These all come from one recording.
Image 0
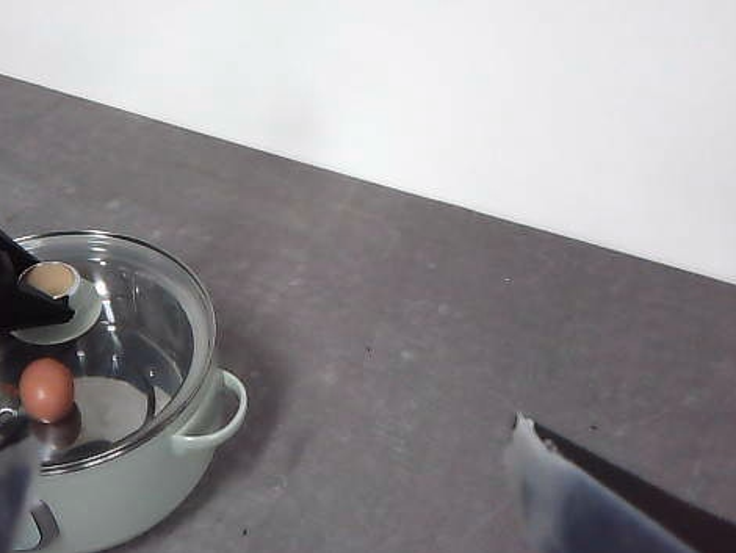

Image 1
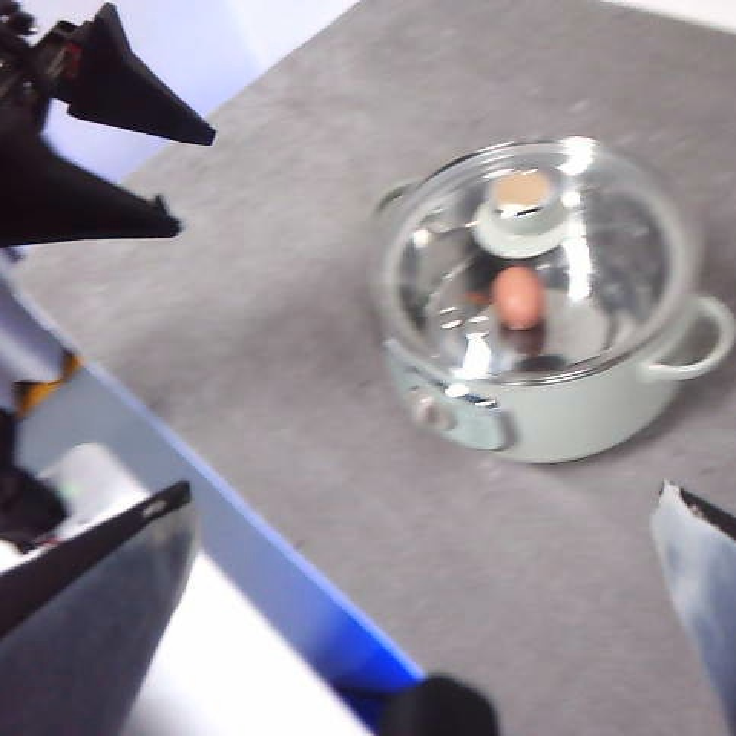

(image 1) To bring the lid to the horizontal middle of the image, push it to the left.
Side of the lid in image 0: left.
